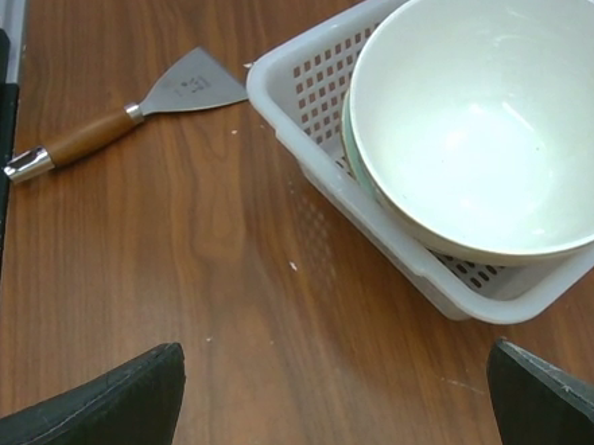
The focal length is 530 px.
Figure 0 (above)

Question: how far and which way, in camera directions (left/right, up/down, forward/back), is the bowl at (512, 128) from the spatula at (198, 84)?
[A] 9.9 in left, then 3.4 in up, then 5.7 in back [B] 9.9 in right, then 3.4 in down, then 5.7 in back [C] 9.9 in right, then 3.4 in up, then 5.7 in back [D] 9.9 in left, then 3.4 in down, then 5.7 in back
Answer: [B] 9.9 in right, then 3.4 in down, then 5.7 in back

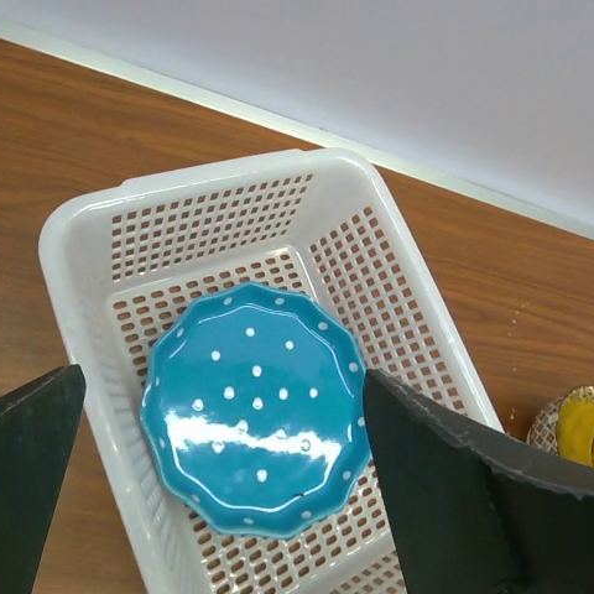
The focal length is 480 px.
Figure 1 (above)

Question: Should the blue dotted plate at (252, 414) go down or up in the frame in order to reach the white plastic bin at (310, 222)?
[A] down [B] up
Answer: [B] up

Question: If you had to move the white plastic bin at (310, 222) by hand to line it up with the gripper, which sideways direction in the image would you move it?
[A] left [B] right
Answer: [A] left

